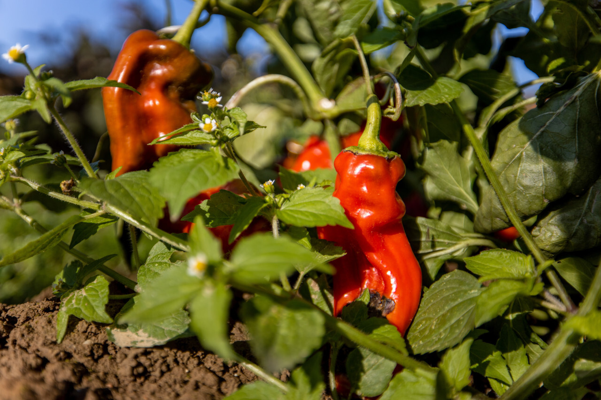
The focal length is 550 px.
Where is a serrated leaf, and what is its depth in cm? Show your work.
Pixel: (266, 258)
Edge pixels: (230, 263), (312, 252)
Apparent size = √((312 − 230)² + (263 − 252)²) = 83 px
Physical size ≈ 3.0 cm
Distance = focal length × physical size / apparent size = 550 × 3.0 / 83 = 19.9 cm
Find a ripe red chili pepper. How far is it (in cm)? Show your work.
Pixel: (373, 230)
Edge pixels: (371, 101), (402, 333)
Apparent size = √((402 − 371)² + (333 − 101)²) = 234 px
Physical size ≈ 13.0 cm
Distance = focal length × physical size / apparent size = 550 × 13.0 / 234 = 30.6 cm
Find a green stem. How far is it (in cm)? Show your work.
Pixel: (76, 252)
Edge pixels: (12, 209), (134, 288)
Apparent size = √((134 − 12)² + (288 − 209)²) = 145 px
Physical size ≈ 7.9 cm
Distance = focal length × physical size / apparent size = 550 × 7.9 / 145 = 30.0 cm
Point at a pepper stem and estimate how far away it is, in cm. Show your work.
Pixel: (373, 128)
Edge pixels: (372, 151), (373, 94)
Apparent size = √((373 − 372)² + (151 − 94)²) = 57 px
Physical size ≈ 3.2 cm
Distance = focal length × physical size / apparent size = 550 × 3.2 / 57 = 30.9 cm
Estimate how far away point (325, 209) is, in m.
0.24
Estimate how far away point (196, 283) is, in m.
0.20
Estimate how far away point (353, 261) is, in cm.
31.7
